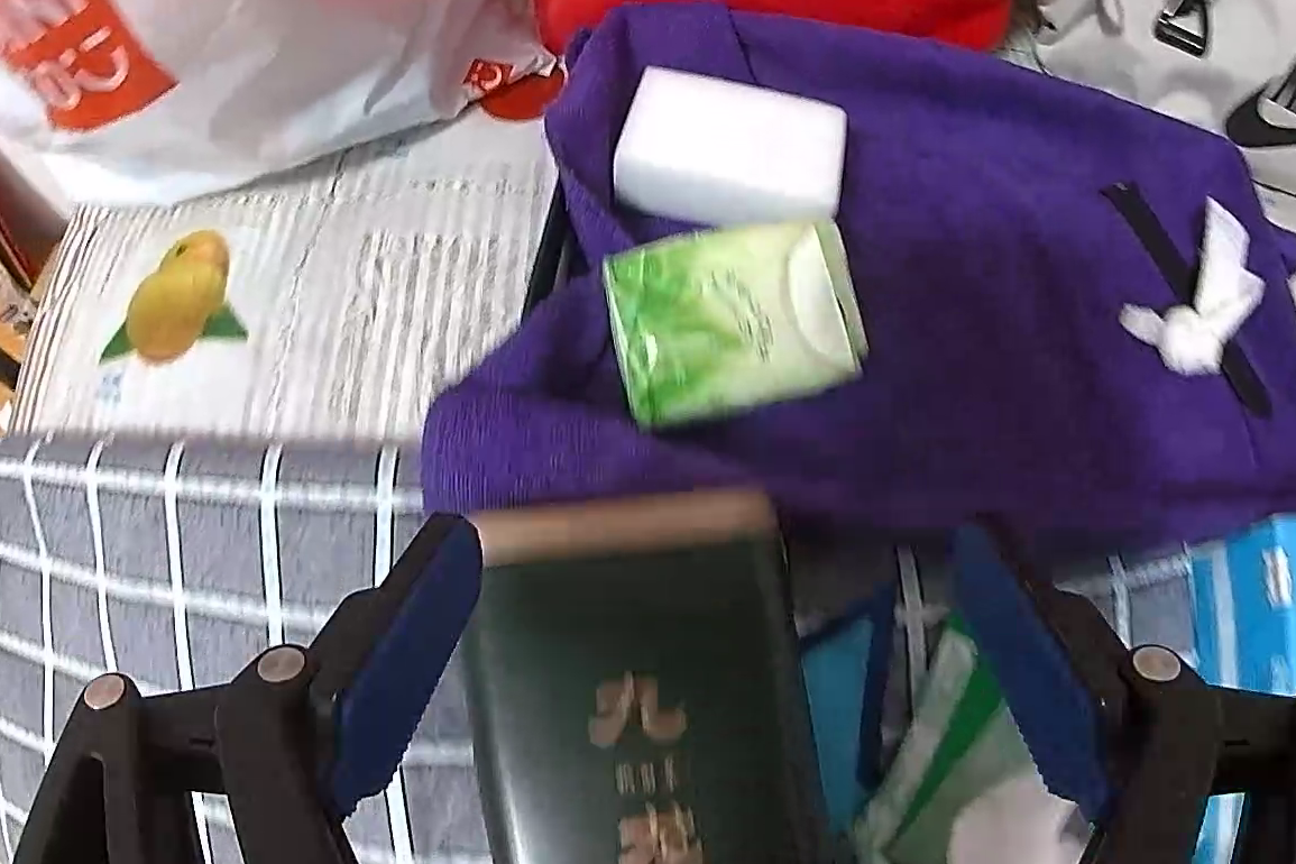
Pulling the purple towel at (954, 276) toward the side edge of the photo it's farthest from: left or right?
a) right
b) left
Answer: b)
Bucketing x into two bins where bin 0 is the right half, which does the part of the checked cover at (146, 569) fall in, column 0 or column 1?
a) column 0
b) column 1
Answer: b)
